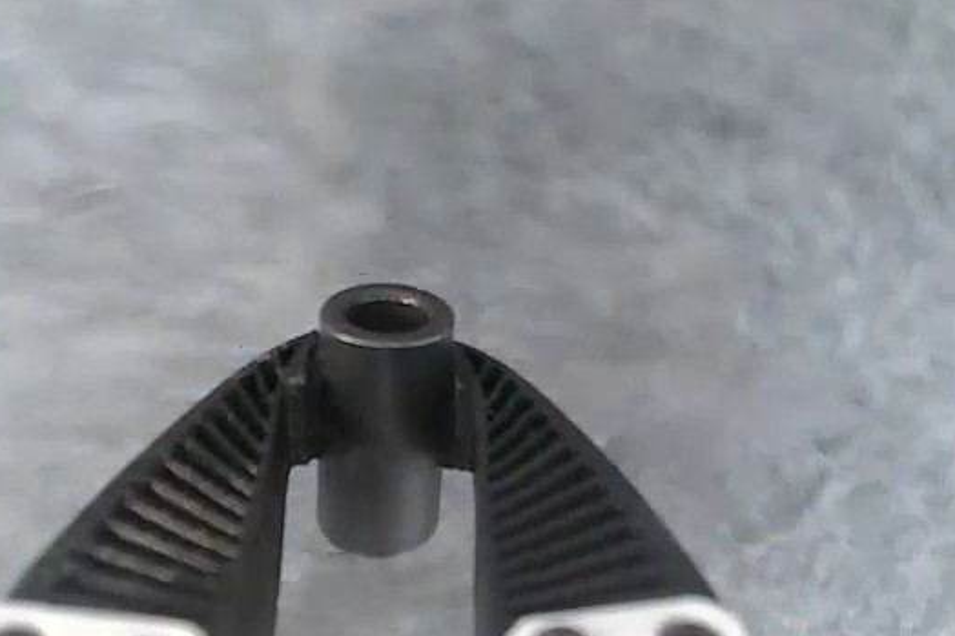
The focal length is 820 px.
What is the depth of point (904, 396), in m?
0.164
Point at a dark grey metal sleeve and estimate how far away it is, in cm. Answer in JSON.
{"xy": [387, 336], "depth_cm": 11.1}
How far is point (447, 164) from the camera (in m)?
0.150
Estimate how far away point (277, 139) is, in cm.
14.8
